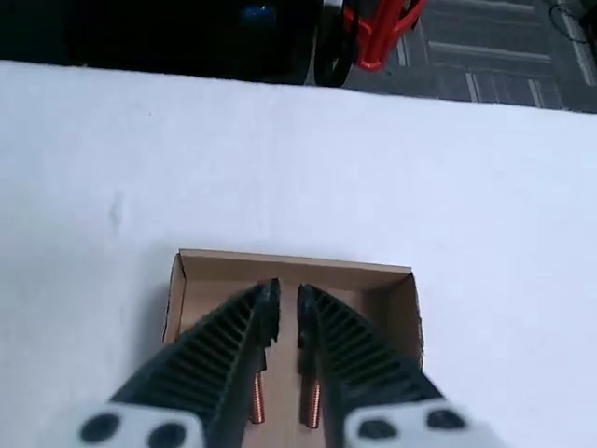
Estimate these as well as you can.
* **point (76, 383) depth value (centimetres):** 25
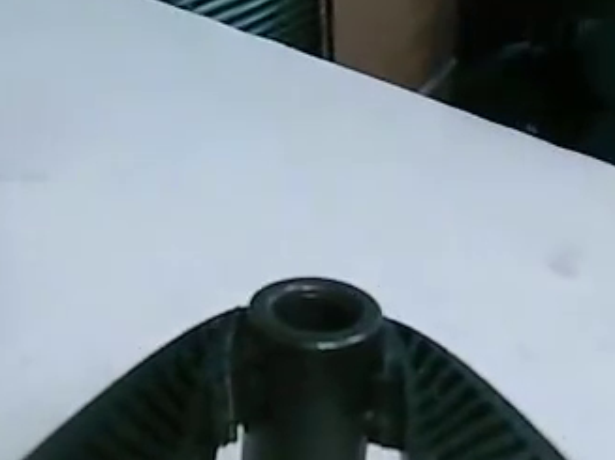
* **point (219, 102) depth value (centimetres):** 46
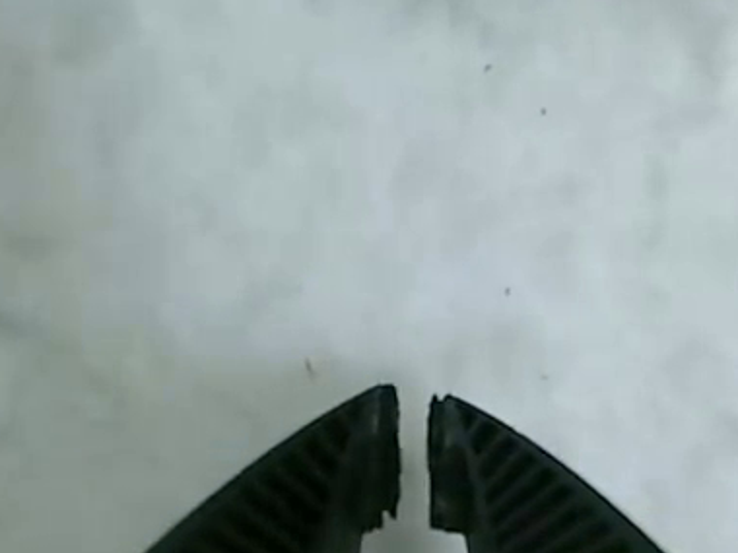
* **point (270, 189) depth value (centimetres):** 14
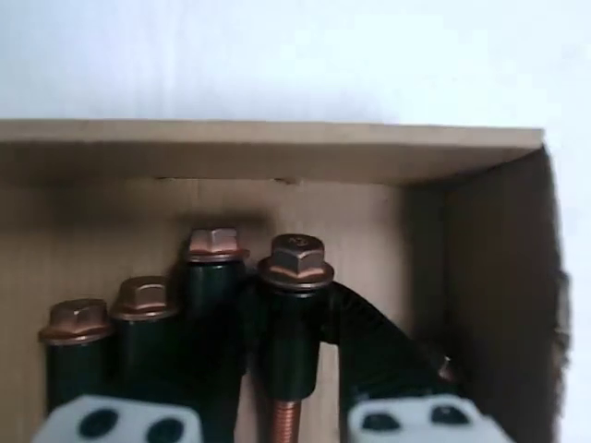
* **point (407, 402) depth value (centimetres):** 8
